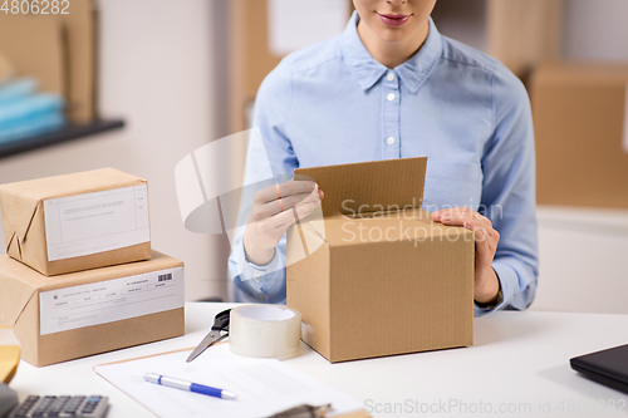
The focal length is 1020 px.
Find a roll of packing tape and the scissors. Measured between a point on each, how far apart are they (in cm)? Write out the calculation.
Roll of packing tape: pixel (265, 332), depth ≈ 143.2 cm
Scissors: pixel (212, 334), depth ≈ 151.2 cm
Offset in the image plane ≈ 8.3 cm
Depth offset = 151.2 - 143.2 = 8.0 cm
Distance = √(offset in the image plane² + depth offset²) = √(8.3² + 8.0²) = 11.5 cm
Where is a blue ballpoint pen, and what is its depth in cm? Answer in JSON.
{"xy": [187, 385], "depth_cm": 133.7}
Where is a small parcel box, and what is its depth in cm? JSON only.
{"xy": [379, 265], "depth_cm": 142.0}
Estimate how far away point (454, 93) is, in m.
1.85
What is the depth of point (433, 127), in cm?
183.1
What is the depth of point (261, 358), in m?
1.44
